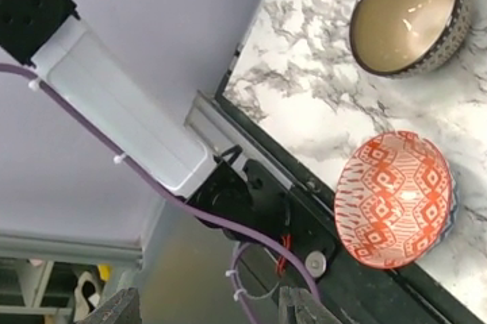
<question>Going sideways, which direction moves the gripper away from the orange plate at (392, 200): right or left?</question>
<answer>left</answer>
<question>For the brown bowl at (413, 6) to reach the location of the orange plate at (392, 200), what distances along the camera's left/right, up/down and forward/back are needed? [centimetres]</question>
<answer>left: 1.9 cm; down: 18.1 cm; forward: 0.5 cm</answer>
